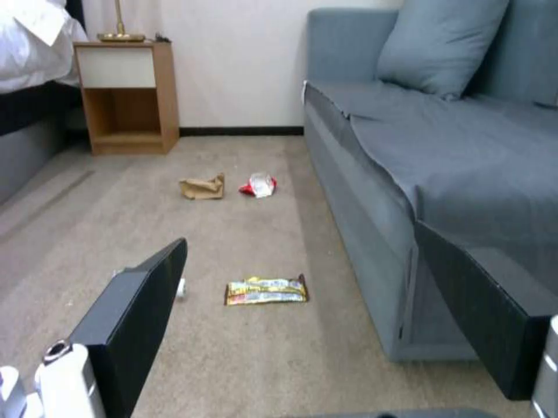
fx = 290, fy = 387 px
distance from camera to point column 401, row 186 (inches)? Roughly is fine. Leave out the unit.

18

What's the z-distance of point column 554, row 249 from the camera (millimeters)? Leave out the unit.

423

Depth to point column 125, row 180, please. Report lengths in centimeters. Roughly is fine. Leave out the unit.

129

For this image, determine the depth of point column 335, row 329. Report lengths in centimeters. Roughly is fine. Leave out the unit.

64

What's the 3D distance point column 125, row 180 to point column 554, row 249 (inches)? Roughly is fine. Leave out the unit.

55

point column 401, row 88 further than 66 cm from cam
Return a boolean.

true

